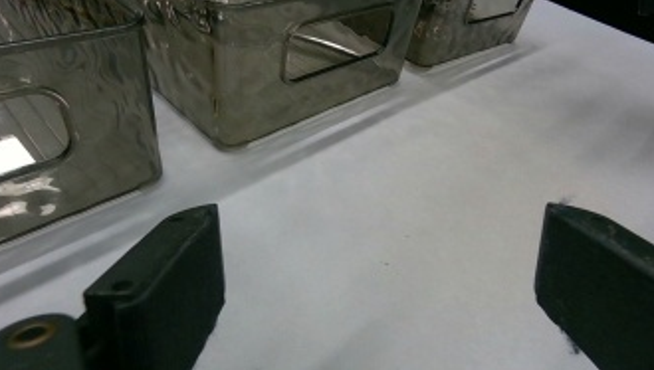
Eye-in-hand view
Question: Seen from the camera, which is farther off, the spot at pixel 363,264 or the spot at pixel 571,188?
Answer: spot at pixel 571,188

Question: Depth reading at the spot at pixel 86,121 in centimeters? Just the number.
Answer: 16.1

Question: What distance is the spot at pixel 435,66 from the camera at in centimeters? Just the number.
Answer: 33.6

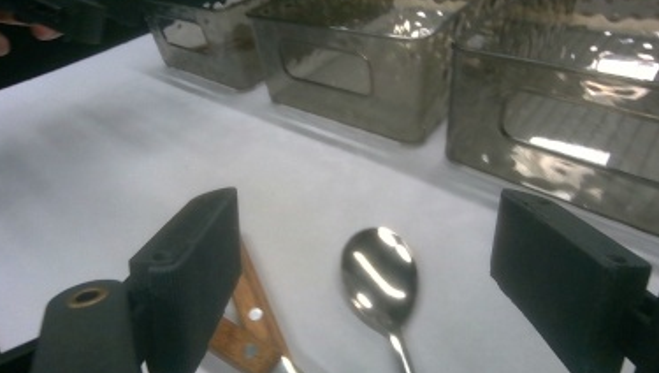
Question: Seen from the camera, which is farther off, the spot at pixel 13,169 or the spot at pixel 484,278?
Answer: spot at pixel 13,169

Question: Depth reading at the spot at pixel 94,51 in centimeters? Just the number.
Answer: 54.3

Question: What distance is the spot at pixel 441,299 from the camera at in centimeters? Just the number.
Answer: 17.9

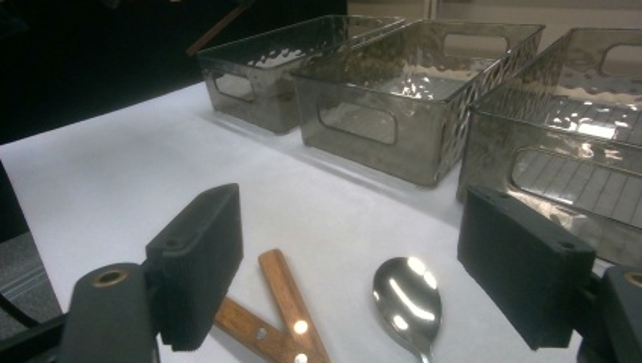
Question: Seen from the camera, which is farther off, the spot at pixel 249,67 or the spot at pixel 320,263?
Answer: spot at pixel 249,67

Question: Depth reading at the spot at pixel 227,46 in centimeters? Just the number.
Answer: 44.5

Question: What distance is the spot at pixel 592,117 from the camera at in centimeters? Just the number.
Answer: 34.9

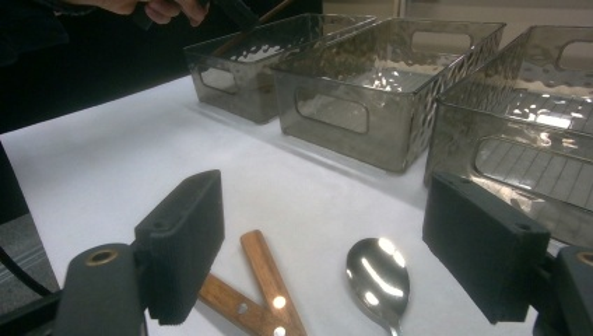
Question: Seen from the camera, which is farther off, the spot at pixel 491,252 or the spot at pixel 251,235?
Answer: spot at pixel 251,235

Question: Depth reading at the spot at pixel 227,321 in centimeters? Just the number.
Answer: 17.6

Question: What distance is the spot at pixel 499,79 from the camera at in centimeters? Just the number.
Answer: 31.9

